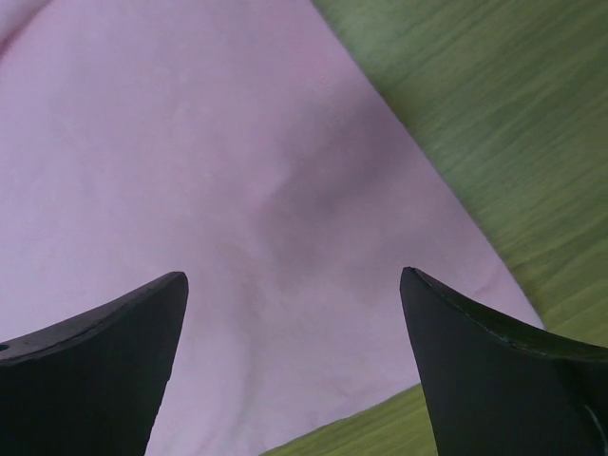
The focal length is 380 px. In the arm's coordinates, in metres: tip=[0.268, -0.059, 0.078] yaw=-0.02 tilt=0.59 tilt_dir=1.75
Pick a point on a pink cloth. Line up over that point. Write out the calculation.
Pink cloth: at (210, 140)
Where the gripper would land: (309, 237)
Gap right in the picture ≈ -0.049 m
Gap up in the picture ≈ 0.051 m
Picture right, in the arm's axes = (cos(yaw), sin(yaw)) = (cos(-0.02), sin(-0.02)) = (1.000, -0.020)
Picture up, in the arm's axes = (-sin(yaw), cos(yaw)) = (0.020, 1.000)
Move = gap right × picture right + gap up × picture up = -0.049 × (1.000, -0.020) + 0.051 × (0.020, 1.000) = (-0.048, 0.052) m
Goal = tip + move = (0.268, -0.059) + (-0.048, 0.052) = (0.220, -0.007) m
Distance to move = √((-0.048)² + 0.052²) = 0.071 m
Lined up before the move (within 0.02 m)? 0.071 ≥ 0.02, so no
